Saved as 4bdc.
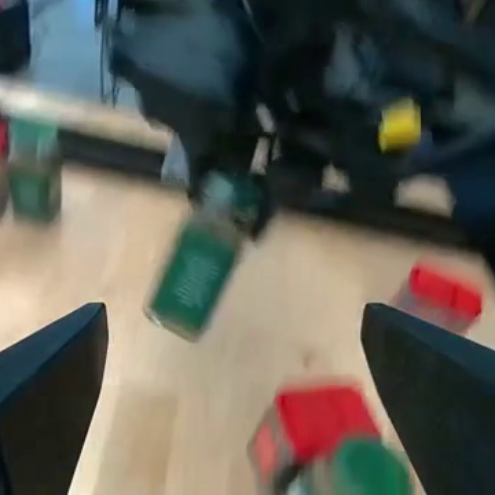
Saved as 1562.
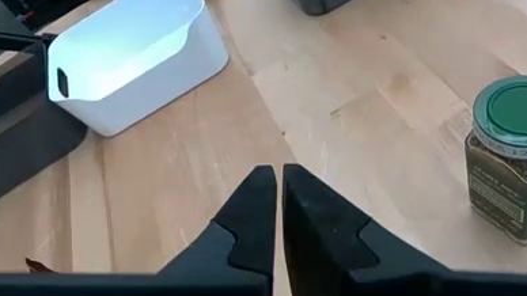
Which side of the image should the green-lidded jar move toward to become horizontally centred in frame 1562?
left
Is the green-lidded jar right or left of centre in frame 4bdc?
left
